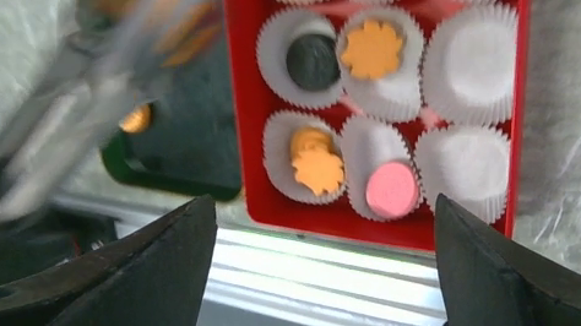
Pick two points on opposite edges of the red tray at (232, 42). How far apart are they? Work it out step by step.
Physical size: about 20.3 cm
Edges: (229, 54), (526, 54)
Apparent size = 526 - 229 = 297 px
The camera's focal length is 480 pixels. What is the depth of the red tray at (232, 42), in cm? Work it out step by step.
Depth = focal length * physical size / apparent size = 480 * 20.3 / 297 = 32.8 cm
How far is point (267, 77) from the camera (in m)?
0.378
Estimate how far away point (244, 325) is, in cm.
50.7
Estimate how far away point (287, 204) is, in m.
0.403
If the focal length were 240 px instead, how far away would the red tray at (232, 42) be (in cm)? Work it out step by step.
Depth = focal length * physical size / apparent size = 240 * 20.3 / 297 = 16.4 cm
